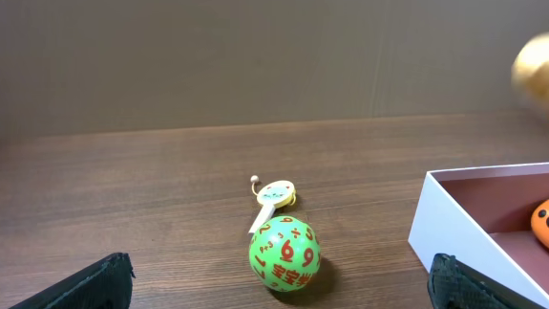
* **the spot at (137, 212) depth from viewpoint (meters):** 0.395
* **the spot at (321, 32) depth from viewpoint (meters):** 0.558
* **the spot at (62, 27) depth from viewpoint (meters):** 0.515
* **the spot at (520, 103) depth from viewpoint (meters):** 0.671
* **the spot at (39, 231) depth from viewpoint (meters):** 0.370
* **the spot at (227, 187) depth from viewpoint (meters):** 0.437
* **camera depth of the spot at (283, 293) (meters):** 0.285
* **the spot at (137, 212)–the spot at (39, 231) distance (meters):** 0.110
